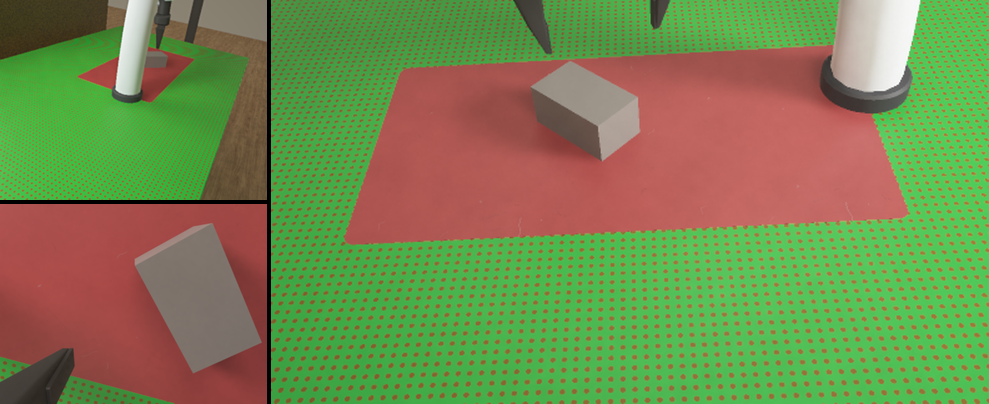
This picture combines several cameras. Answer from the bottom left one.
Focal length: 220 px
[request] Quick one: depth of the block at pixel (198, 297)?
[reply] 148 millimeters from the camera.
[request] Between the point at (155, 251) and the point at (60, 265), which is at greater depth?
[reply] My answer is the point at (60, 265).
[request] How far is the block at pixel (198, 297) away from the point at (258, 322)?
[reply] Approximately 93 millimeters.
[request] Tell me how far into the scene the point at (102, 229) sits, measured from the camera.
[reply] The camera is 177 millimeters from the point at (102, 229).
[request] Who's closer to the camera, the point at (240, 209) or the point at (258, 322)?
[reply] That would be the point at (240, 209).
[request] What's the camera depth reading for the point at (77, 287)?
[reply] Estimated at 192 millimeters.
